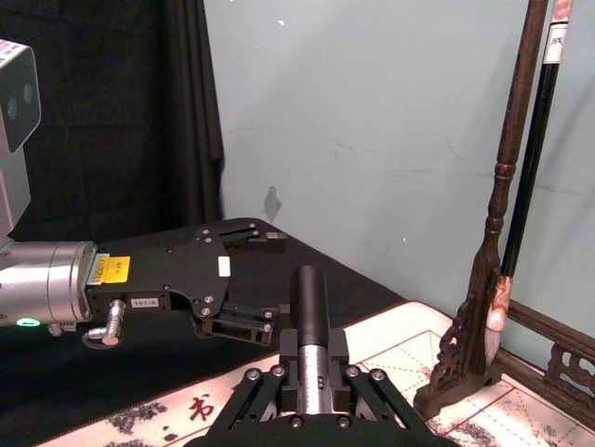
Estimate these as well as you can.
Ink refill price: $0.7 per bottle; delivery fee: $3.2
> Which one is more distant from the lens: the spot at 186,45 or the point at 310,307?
the spot at 186,45
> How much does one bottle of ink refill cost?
One bottle of ink refill costs $0.7.
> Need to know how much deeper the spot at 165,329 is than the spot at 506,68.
7.0 cm
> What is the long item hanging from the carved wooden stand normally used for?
Calligraphy or ink painting
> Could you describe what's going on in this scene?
A gripper in the foreground holds an upright cylinder with a black top and a silver lower part, while a second robot arm with a black gripper reaches in from the left. On the right, a long brush hangs from a carved dark wooden stand over a pale surface printed with red lines and ink-style artwork. Behind them are a black curtain and a plain grey-blue wall.
